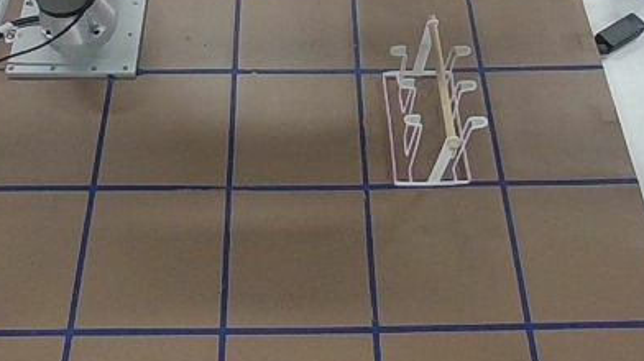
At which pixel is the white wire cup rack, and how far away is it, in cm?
(429, 132), 111.0 cm
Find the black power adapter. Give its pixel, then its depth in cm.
(618, 33), 128.4 cm
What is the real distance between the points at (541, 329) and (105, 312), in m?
0.69
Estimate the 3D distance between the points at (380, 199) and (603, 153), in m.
0.42
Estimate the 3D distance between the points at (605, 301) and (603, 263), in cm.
6.2
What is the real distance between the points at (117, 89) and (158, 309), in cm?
42.7
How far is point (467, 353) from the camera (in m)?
0.93
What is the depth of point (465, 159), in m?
1.08
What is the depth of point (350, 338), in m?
0.94
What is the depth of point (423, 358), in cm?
92.3
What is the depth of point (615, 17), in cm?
133.5
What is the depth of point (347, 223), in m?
1.03
